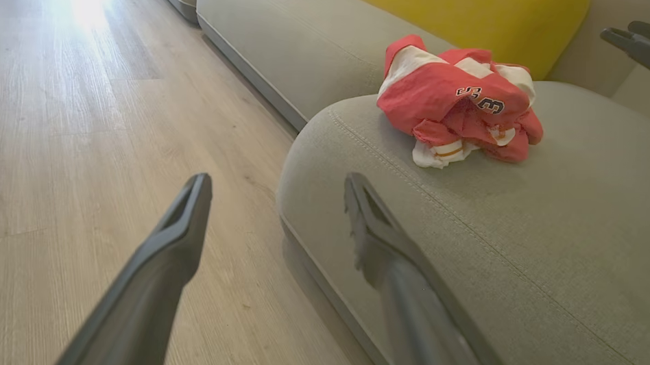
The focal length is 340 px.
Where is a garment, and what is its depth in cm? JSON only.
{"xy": [457, 97], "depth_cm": 36.2}
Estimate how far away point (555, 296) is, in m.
0.31
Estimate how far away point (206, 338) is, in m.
0.53
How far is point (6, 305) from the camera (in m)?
0.51
